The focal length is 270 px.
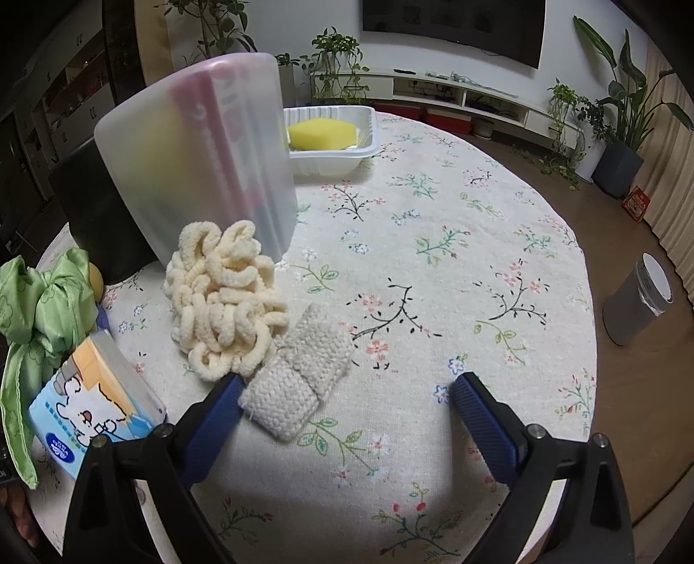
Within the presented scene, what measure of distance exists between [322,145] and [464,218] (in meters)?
0.164

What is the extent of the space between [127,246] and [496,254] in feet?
0.889

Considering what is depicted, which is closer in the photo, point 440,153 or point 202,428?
point 202,428

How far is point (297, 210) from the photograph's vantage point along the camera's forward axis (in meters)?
0.188

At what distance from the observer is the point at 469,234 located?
175mm

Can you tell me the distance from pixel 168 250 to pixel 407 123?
0.370m

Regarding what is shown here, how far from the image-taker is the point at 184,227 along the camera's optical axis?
0.393ft

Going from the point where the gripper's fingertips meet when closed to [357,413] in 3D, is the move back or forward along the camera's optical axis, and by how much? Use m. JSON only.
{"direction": "back", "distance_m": 0.022}

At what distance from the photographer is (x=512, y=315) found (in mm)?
135

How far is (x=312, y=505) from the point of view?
0.084m

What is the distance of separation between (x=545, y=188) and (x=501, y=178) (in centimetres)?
147.5

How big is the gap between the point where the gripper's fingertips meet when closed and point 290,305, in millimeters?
48

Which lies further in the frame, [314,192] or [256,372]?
[314,192]

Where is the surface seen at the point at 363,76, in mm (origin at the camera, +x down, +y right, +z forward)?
(-1401, 96, 1214)

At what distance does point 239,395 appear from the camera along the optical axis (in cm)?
10.2

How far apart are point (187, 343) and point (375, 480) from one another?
0.098m

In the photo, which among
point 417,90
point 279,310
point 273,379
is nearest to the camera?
point 273,379

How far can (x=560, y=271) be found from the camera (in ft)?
0.502

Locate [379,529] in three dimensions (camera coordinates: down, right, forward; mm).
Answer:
(91, 12, 77)

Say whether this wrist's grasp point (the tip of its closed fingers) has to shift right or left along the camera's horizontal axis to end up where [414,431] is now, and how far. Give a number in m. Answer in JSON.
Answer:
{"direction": "right", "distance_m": 0.027}

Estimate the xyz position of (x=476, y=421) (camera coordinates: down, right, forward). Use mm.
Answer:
(46, 49, 86)

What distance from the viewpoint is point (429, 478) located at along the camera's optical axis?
89mm

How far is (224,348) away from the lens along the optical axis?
10.2 centimetres

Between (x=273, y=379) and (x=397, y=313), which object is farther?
(x=397, y=313)

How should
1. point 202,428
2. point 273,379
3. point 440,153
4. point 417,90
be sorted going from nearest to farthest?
point 202,428 < point 273,379 < point 440,153 < point 417,90

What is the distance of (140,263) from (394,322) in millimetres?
194

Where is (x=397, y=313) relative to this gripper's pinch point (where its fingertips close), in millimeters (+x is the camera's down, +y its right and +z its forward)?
(-30, 24, 7)
